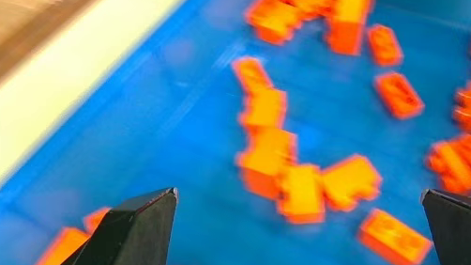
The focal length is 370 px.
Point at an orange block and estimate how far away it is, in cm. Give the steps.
Position in the image: (399, 244)
Endpoints: (382, 257), (404, 224)
Size in the image = sqrt((404 - 382)^2 + (257 - 224)^2) = 40 px
Actual size ≈ 2.1 cm
Distance = focal length * actual size / size in the image = 370 * 2.1 / 40 = 19.4 cm
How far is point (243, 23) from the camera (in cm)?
28.6
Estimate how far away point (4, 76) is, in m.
0.283
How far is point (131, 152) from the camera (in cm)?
23.1
